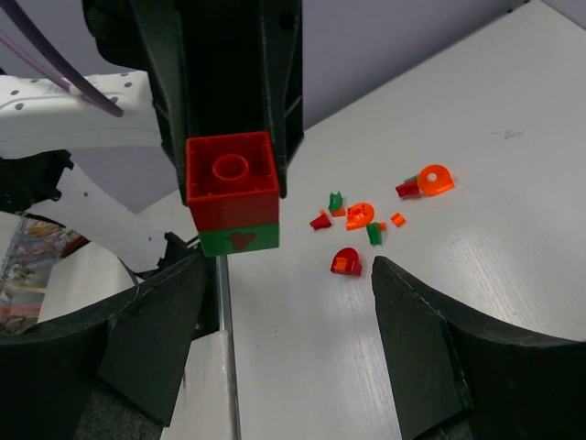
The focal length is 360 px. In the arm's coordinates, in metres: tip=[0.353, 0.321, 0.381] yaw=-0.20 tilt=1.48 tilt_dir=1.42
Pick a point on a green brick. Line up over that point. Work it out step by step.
Green brick: at (236, 240)
Spot straight below the gripper: (446, 389)
Offset right in the image ≈ -0.015 m
Offset up in the image ≈ 0.006 m
Image right, in the arm's axes = (cos(yaw), sin(yaw)) = (cos(-0.20), sin(-0.20)) = (0.980, -0.199)
Image up, in the arm's axes = (-sin(yaw), cos(yaw)) = (0.199, 0.980)
Move = offset right · image right + offset up · image up = -0.015 · (0.980, -0.199) + 0.006 · (0.199, 0.980) = (-0.014, 0.009) m
Target = tip + move = (0.353, 0.321) + (-0.014, 0.009) = (0.339, 0.330) m
Distance to move = √((-0.014)² + 0.009²) = 0.017 m
Lined up already (within 0.02 m)? 0.017 < 0.02, so yes
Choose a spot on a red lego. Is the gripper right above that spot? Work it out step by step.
Red lego: at (233, 183)
Spot straight below the gripper: (446, 389)
Offset right in the image ≈ -0.001 m
Offset up in the image ≈ 0.016 m
Image right, in the arm's axes = (cos(yaw), sin(yaw)) = (cos(-0.20), sin(-0.20)) = (0.980, -0.199)
Image up, in the arm's axes = (-sin(yaw), cos(yaw)) = (0.199, 0.980)
Move = offset right · image right + offset up · image up = -0.001 · (0.980, -0.199) + 0.016 · (0.199, 0.980) = (0.002, 0.016) m
Target = tip + move = (0.353, 0.321) + (0.002, 0.016) = (0.355, 0.337) m
Distance to move = √(0.002² + 0.016²) = 0.016 m
Lined up (within 0.02 m)? 0.016 < 0.02, so yes
